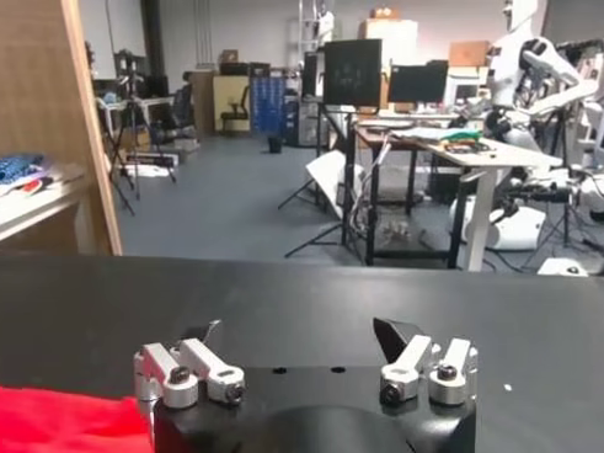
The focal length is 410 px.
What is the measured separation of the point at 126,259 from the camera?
64.2 cm

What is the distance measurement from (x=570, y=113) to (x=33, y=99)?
2.833 metres

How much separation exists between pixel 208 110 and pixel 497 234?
5840 millimetres

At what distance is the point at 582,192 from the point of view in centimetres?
132.0

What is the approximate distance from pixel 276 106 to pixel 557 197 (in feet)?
20.726

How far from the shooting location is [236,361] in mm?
420

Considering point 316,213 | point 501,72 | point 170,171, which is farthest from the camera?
point 170,171

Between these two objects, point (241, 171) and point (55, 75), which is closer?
point (55, 75)

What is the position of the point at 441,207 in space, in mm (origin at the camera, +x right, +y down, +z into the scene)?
(1188, -163, 3548)

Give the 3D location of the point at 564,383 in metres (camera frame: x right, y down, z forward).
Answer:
(0.253, 0.152, 0.401)

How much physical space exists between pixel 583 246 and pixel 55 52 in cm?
307.1

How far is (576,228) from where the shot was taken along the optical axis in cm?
299.6

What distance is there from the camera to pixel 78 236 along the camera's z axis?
1.227 metres

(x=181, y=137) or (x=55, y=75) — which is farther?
(x=181, y=137)

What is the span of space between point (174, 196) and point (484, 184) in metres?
2.913

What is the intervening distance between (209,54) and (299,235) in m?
5.254

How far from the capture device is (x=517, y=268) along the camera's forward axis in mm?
2390

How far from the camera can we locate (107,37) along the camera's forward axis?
585.1 centimetres

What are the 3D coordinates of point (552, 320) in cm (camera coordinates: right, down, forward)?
(30.3, 11.4, 50.2)

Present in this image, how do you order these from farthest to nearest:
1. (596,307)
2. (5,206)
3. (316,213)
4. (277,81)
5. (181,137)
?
(277,81) → (181,137) → (316,213) → (5,206) → (596,307)

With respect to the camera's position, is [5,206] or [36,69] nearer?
[5,206]

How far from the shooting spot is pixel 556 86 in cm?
243.4

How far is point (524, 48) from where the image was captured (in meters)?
2.310
